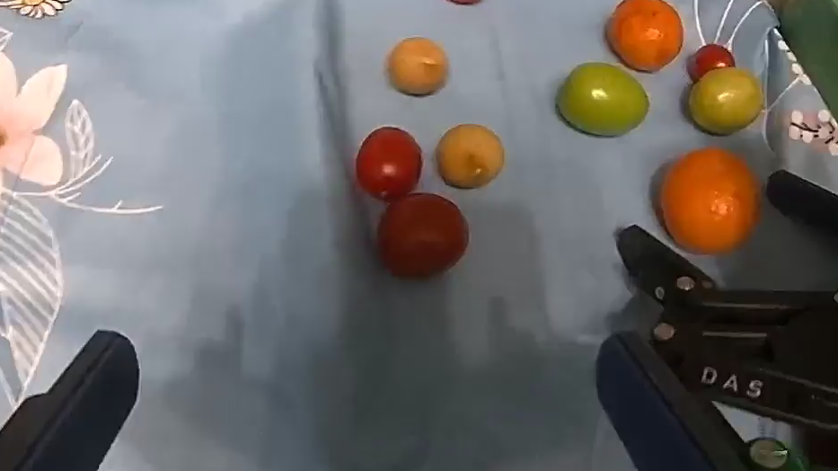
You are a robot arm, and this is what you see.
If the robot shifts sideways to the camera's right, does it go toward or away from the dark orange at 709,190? Toward
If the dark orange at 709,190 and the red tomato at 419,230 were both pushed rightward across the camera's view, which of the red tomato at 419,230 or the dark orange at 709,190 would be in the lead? The dark orange
